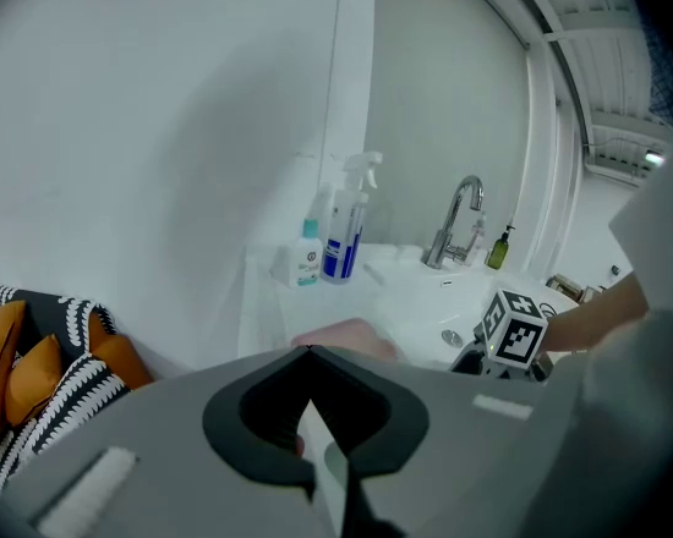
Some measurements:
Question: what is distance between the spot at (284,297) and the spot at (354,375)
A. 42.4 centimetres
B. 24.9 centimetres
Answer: B.

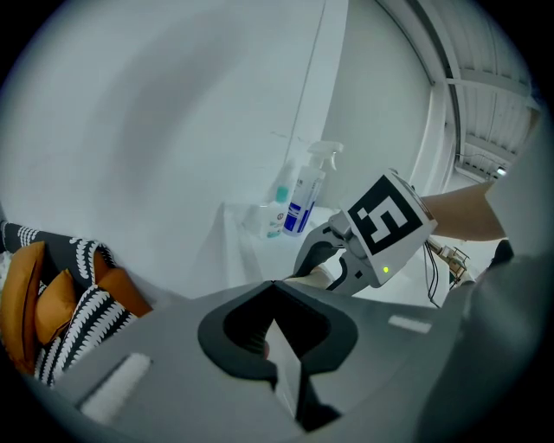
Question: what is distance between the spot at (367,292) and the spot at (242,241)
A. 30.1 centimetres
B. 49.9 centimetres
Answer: A.

